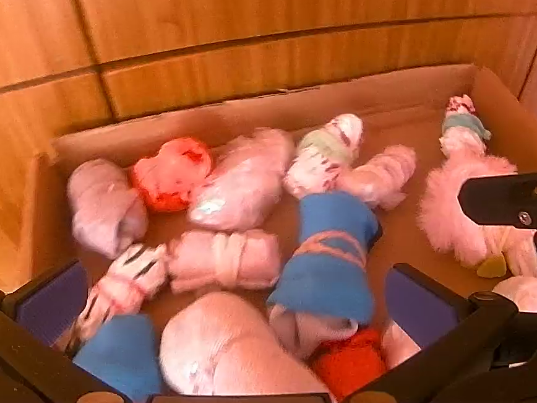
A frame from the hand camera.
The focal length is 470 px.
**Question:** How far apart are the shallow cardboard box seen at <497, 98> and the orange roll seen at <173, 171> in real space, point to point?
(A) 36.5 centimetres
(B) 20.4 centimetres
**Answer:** (B) 20.4 centimetres

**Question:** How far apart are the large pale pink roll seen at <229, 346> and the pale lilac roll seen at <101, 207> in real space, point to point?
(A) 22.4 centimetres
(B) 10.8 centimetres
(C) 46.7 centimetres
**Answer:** (B) 10.8 centimetres

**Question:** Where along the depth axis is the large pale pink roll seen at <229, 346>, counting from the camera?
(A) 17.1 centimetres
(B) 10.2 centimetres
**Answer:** (A) 17.1 centimetres

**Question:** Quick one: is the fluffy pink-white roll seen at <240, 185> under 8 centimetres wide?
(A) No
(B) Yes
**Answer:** (B) Yes

